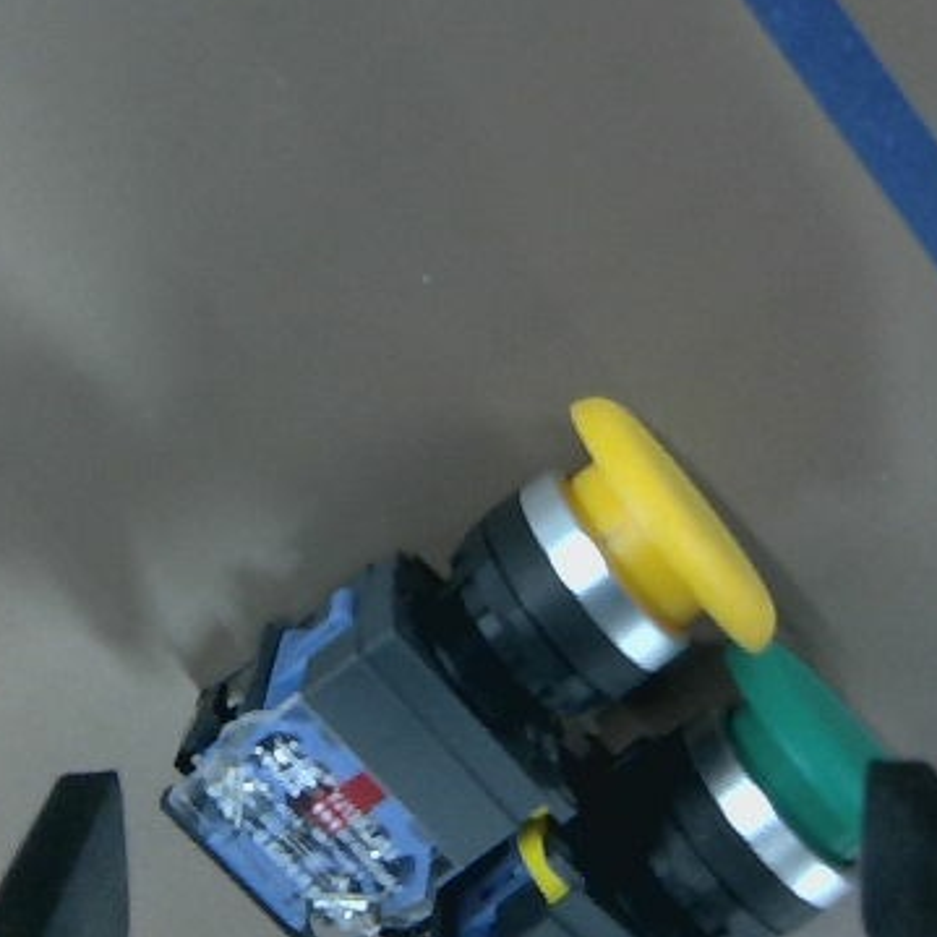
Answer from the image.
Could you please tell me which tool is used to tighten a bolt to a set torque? A torque wrench
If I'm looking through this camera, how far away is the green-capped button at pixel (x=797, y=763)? 16.0 centimetres.
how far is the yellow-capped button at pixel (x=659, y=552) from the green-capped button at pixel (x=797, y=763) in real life 3.5 centimetres.
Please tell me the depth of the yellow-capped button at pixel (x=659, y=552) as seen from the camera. 15.5 centimetres.
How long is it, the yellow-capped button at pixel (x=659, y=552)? 3.7 centimetres.
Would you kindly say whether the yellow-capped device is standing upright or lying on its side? Lying on its side
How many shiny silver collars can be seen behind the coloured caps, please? Two
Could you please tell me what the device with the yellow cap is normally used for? Pressing to control a machine
